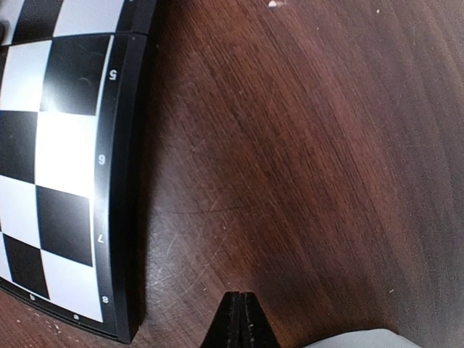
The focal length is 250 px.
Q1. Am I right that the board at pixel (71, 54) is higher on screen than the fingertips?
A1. Yes.

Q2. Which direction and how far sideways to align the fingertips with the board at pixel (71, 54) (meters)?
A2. 0.067 meters to the left or so.

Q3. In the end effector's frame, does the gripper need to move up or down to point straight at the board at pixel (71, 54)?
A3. Move the gripper up.

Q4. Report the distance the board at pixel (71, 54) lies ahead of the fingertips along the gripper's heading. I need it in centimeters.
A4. 2.5 centimeters forward.

